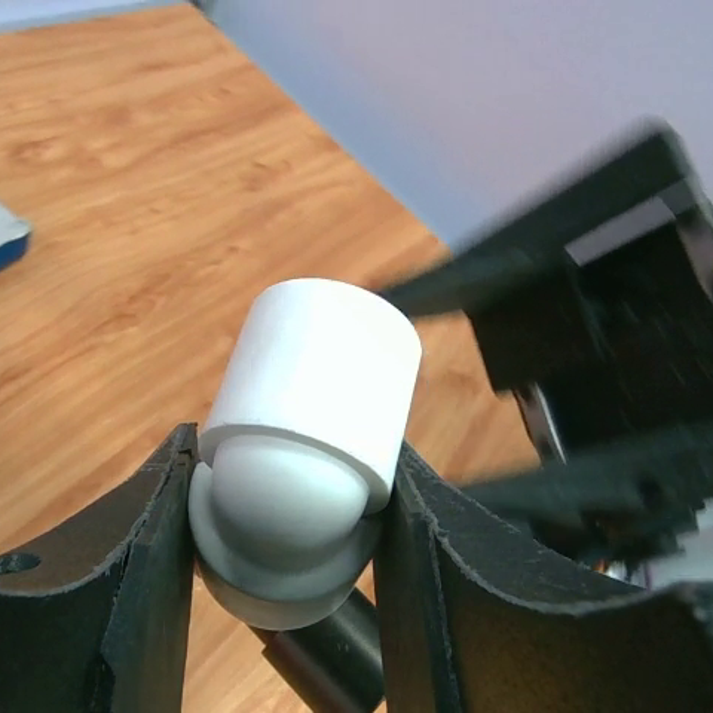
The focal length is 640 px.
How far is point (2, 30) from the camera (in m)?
0.66
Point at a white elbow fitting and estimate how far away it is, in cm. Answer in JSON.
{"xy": [303, 431], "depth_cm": 10.5}
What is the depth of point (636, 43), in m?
0.63
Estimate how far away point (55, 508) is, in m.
0.43
